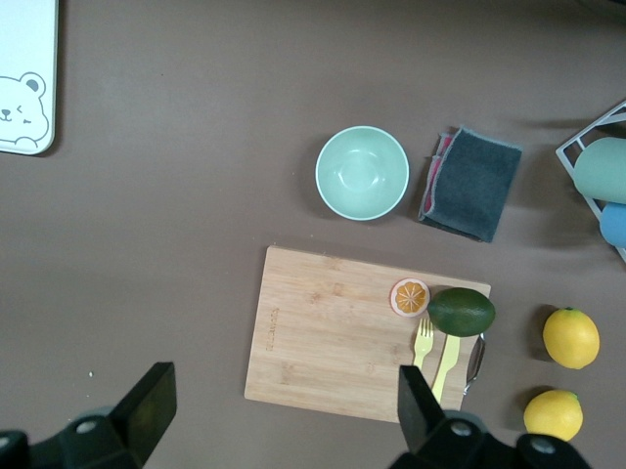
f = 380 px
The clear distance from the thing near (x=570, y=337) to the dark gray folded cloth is 14 cm.
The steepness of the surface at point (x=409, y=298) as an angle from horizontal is 1 deg.
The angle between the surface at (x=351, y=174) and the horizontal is 5 deg.
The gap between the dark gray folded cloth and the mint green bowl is 3 cm.
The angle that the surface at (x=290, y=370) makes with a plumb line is 90 deg.
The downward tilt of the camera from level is 82 deg.
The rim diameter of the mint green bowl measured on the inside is 11 cm.
